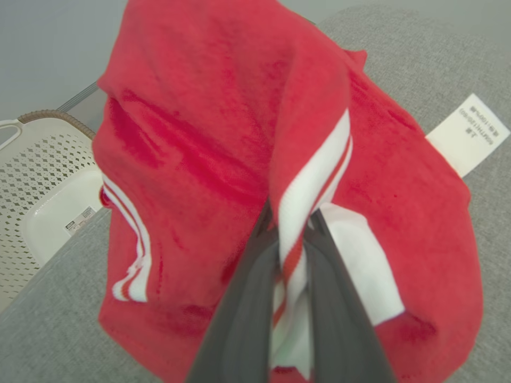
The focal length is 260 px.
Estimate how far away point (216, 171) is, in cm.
12.7
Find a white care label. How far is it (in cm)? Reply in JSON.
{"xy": [467, 133], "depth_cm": 11.3}
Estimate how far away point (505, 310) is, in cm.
11.5
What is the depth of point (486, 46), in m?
0.206
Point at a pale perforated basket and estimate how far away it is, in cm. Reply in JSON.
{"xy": [1, 176], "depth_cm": 41.6}
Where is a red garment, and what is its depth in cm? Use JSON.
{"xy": [198, 132], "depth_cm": 12.9}
